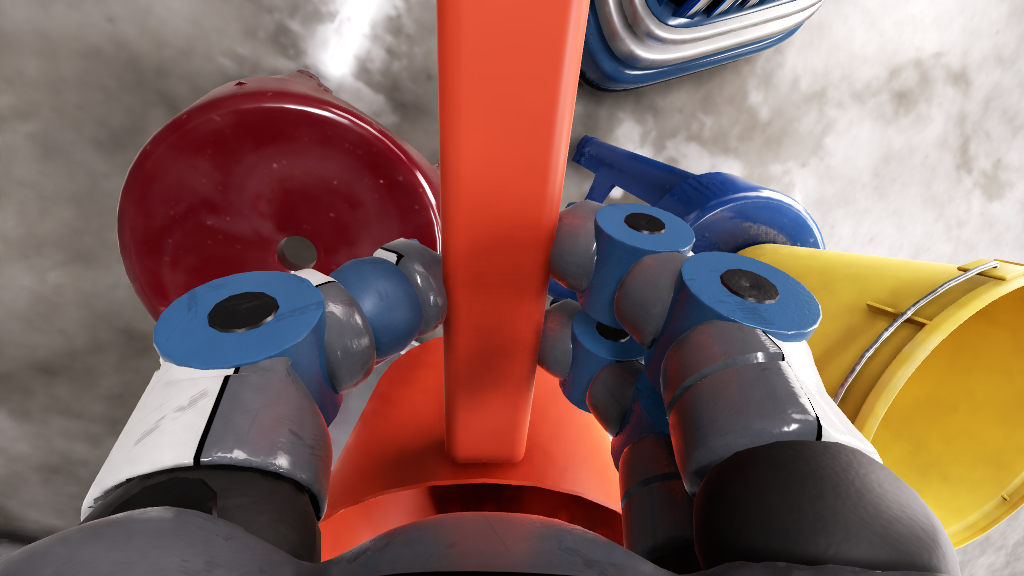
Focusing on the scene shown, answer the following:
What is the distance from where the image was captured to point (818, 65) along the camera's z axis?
0.964 meters

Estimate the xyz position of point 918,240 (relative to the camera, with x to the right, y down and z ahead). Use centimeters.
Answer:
(115.5, -13.5, 120.7)

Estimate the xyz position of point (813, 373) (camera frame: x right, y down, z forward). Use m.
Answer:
(0.044, 0.013, 0.062)

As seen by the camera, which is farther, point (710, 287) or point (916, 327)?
point (916, 327)

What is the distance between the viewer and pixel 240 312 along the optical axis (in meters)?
0.075

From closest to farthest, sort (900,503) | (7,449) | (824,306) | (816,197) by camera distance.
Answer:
(900,503)
(824,306)
(7,449)
(816,197)

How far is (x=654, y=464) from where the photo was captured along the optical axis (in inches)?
3.19

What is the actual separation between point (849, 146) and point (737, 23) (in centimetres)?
62.0

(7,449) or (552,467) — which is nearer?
(552,467)

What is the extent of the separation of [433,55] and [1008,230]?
1739 mm

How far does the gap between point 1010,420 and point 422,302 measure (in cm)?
63.9

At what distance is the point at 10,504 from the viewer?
837 millimetres

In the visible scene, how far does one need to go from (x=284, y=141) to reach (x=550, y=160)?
40.1 cm

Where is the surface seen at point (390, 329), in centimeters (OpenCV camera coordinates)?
(-2.6, 0.9, 9.0)

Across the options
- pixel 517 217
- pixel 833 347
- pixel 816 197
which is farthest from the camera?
pixel 816 197

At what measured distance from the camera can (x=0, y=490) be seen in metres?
0.824

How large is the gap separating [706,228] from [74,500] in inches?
50.65

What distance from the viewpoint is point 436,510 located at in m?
0.248

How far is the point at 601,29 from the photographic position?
0.698m

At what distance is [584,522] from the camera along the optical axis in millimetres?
224

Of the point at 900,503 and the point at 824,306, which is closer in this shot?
the point at 900,503

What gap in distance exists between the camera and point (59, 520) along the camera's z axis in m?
0.869

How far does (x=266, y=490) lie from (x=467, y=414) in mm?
71
